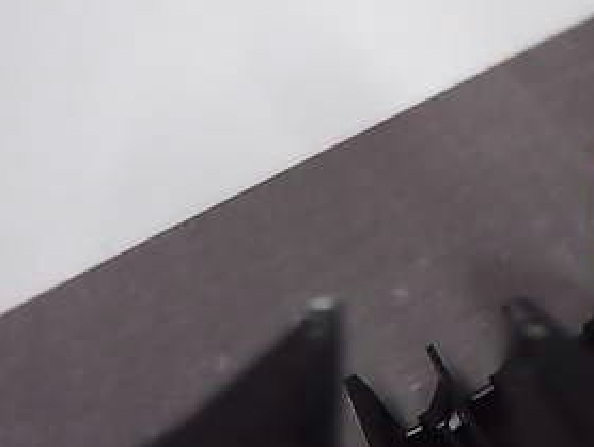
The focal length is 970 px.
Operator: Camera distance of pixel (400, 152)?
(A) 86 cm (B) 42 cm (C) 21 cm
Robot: A
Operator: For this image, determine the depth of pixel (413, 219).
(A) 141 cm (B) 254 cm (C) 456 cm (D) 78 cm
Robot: D
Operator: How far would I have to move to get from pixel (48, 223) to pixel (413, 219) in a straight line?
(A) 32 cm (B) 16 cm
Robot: A
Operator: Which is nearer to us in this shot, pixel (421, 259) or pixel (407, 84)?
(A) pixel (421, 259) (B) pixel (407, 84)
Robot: A
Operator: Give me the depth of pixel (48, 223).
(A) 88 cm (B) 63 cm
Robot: A
